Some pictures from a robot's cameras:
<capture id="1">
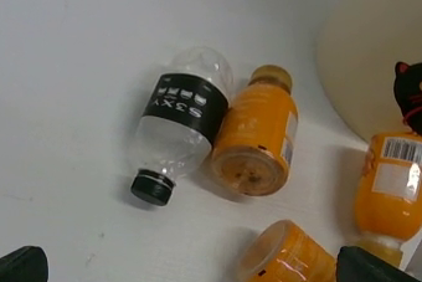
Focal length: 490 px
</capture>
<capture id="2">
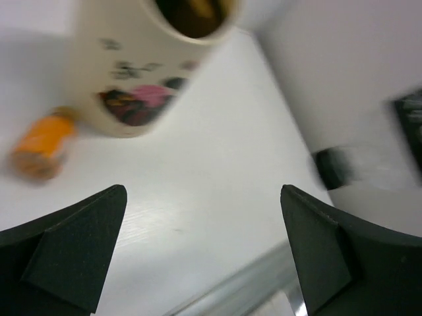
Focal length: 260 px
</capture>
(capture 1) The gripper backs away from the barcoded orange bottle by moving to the left.
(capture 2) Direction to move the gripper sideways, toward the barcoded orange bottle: left.
